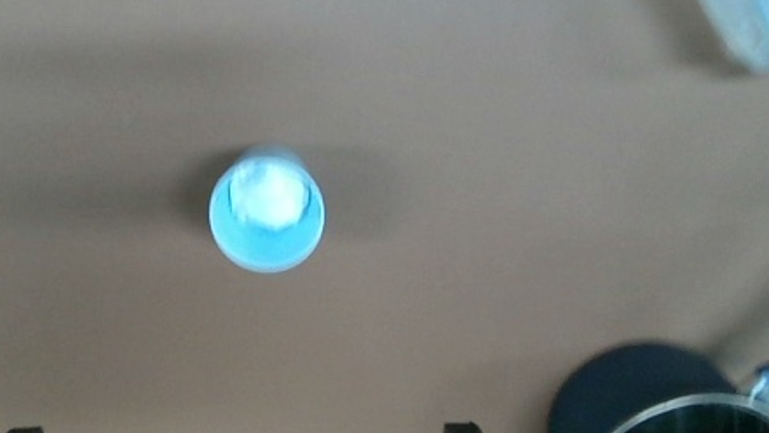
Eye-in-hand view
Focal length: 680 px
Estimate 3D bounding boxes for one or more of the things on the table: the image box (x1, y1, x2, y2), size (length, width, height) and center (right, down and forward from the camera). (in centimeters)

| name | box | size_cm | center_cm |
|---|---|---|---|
| small blue cup | [209, 147, 324, 272] | [7.8, 7.3, 6.7] | [-8.6, -0.7, 48.7] |

